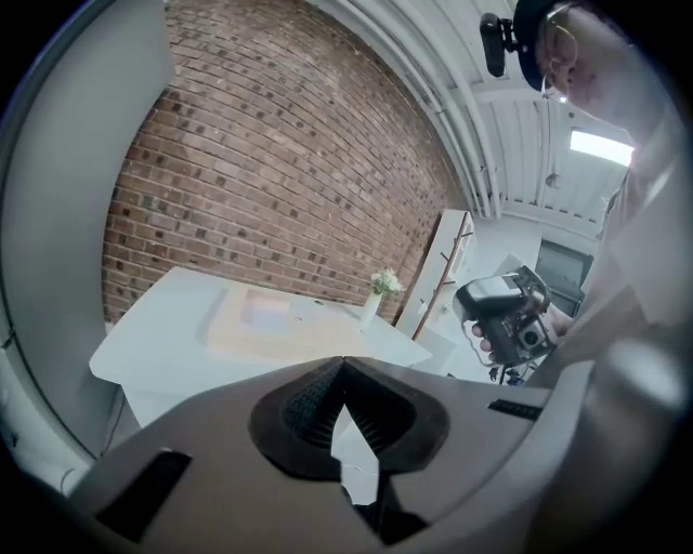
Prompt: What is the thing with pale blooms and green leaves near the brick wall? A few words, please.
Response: Flowers in a vase

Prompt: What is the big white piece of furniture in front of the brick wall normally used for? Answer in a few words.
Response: Putting things on

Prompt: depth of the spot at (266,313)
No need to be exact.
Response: I'd estimate 22 in.

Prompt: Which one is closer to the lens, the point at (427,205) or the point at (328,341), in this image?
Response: The point at (328,341) is the nearer one.

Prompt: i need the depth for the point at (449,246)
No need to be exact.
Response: Around 54 in.

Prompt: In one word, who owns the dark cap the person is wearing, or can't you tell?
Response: Unknown

